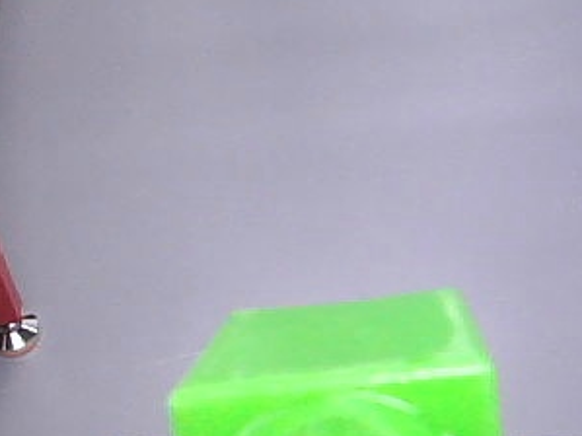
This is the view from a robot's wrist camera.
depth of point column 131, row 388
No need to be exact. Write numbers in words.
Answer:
One hundred forty-one centimetres
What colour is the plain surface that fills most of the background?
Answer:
It is grey, with a slight purple tint.
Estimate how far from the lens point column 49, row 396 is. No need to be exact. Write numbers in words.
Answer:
One hundred forty centimetres
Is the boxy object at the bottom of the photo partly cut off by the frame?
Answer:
Yes, by the bottom edge.
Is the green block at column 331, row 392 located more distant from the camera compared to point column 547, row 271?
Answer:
No
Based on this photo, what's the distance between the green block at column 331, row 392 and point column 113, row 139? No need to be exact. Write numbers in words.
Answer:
One hundred seventy-two centimetres
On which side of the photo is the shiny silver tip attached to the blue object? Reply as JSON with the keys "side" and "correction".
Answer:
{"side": "left", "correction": "The object with the shiny silver tip is red, not blue."}
